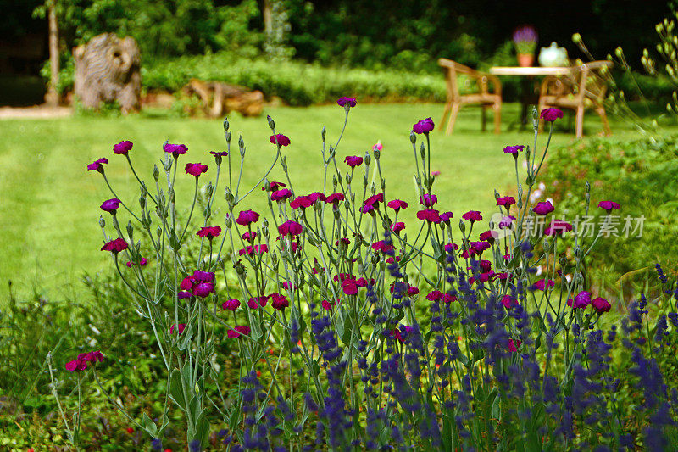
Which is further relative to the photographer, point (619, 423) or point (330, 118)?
point (330, 118)

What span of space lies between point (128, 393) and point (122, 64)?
876cm

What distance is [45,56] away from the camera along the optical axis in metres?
18.1

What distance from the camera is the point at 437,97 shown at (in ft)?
48.5

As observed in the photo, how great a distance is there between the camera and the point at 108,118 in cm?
995

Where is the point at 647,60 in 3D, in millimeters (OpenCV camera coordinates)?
(1896, -1014, 4023)

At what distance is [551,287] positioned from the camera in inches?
77.0

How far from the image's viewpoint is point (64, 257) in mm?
4199

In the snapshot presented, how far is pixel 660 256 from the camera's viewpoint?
10.00 feet

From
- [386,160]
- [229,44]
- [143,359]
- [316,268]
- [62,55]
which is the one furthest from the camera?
[229,44]

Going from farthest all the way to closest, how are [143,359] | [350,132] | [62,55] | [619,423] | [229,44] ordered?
[229,44]
[62,55]
[350,132]
[143,359]
[619,423]

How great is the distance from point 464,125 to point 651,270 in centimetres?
771

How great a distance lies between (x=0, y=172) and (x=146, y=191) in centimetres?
520

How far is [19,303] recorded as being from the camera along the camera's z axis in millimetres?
3256

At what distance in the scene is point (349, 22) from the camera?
677 inches

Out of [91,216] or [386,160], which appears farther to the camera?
[386,160]

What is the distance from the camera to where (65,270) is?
154 inches

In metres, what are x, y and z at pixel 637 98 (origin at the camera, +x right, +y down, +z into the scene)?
(7.23, -3.08, 15.87)

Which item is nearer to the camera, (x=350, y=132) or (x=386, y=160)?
(x=386, y=160)

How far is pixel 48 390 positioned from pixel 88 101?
28.1 feet

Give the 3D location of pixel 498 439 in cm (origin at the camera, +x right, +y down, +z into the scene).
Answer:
(48, 64, 197)

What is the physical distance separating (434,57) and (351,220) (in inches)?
536

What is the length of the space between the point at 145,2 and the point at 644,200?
1275cm
